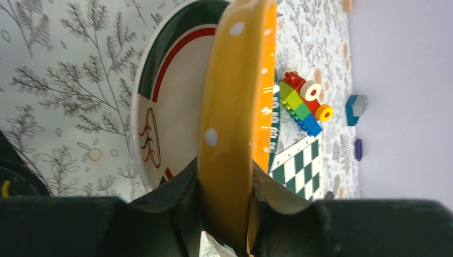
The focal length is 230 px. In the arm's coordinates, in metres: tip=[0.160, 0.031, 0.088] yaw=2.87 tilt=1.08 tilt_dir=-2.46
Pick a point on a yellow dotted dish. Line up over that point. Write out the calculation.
Yellow dotted dish: pixel (242, 58)
Going straight down, the gripper lands at: (179, 151)
Offset right in the picture: about -0.033 m (measured parallel to the ground, though from here the point appears right of the landing spot)
Offset up in the picture: about 0.052 m
Picture right, in the arm's axes = (cos(yaw), sin(yaw)) = (cos(2.87), sin(2.87)) = (-0.963, 0.268)
Picture up, in the arm's axes = (-sin(yaw), cos(yaw)) = (-0.268, -0.963)
Move = offset right * picture right + offset up * picture up = -0.033 * (-0.963, 0.268) + 0.052 * (-0.268, -0.963) = (0.018, -0.059) m
Goal = tip + move = (0.160, 0.031) + (0.018, -0.059) = (0.178, -0.028) m
Length of the move = sqrt(0.018^2 + (-0.059)^2) = 0.062 m
Lined up before the move (within 0.02 m)? 0.062 >= 0.02, so no
